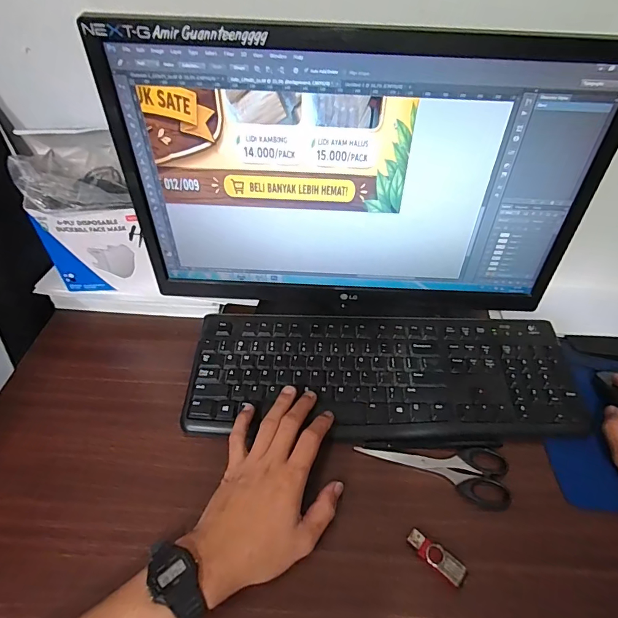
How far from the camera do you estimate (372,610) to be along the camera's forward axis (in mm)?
343

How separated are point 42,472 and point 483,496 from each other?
1.445ft

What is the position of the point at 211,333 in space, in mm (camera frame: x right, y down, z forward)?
(-120, 29, 509)

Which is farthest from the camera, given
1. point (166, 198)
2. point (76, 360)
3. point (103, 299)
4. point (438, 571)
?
point (103, 299)

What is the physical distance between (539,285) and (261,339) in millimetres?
327

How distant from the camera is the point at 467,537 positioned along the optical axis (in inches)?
15.16

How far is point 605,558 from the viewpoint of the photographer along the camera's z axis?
369mm

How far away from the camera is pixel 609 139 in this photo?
1.098ft

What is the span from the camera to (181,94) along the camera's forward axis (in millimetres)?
336

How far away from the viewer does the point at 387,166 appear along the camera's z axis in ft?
1.20

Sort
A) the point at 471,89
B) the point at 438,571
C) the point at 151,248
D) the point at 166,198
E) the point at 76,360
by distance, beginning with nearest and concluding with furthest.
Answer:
the point at 471,89 → the point at 438,571 → the point at 166,198 → the point at 151,248 → the point at 76,360

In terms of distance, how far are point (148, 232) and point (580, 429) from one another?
509 mm

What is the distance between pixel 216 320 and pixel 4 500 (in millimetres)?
267

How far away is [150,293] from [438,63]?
1.388 ft

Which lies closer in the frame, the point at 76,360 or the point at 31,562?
the point at 31,562

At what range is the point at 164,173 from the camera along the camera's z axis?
38.7cm

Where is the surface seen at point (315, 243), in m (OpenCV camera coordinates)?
(0.007, -0.076, 0.473)

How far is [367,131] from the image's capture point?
0.34 m

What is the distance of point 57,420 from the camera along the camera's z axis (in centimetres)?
45.2

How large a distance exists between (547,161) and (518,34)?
0.11 m

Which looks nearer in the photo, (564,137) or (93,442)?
(564,137)

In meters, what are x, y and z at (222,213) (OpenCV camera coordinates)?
(-0.092, -0.103, 0.438)

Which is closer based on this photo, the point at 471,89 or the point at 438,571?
the point at 471,89
